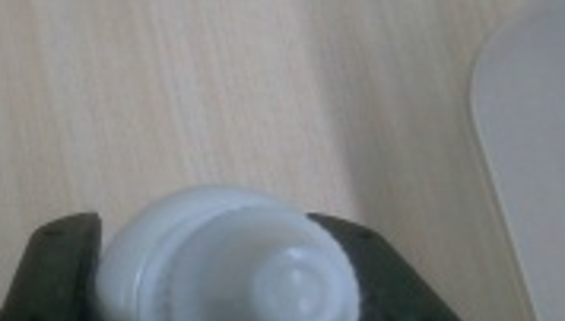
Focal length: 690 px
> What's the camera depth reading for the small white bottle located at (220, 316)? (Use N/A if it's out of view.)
approx. 7.5 cm
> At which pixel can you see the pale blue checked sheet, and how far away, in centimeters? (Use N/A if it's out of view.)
N/A
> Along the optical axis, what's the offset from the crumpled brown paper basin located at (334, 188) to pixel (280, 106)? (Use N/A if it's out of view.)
N/A
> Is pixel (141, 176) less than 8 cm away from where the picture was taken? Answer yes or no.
no
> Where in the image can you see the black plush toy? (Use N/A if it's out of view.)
N/A
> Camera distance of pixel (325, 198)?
approx. 17.4 cm
